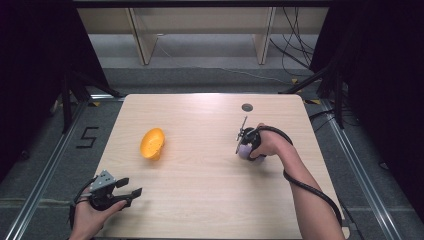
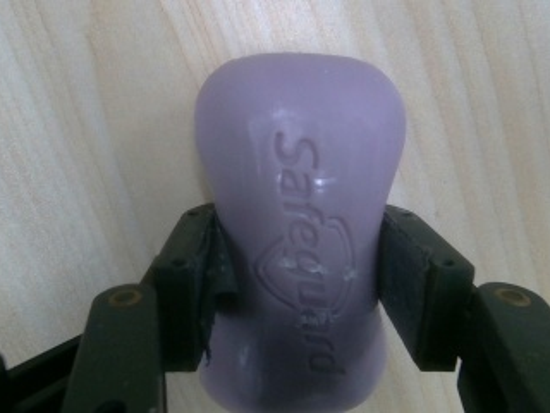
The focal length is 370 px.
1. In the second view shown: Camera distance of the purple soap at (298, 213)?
0.076 metres
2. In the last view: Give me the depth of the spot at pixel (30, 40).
0.095 metres
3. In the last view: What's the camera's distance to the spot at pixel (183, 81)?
0.103 metres
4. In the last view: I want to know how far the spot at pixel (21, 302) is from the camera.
0.110 metres
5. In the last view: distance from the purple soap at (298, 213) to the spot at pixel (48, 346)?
0.095 metres
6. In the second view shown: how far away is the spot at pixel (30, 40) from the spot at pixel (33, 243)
0.056 metres
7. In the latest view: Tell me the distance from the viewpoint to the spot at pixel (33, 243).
0.107 metres
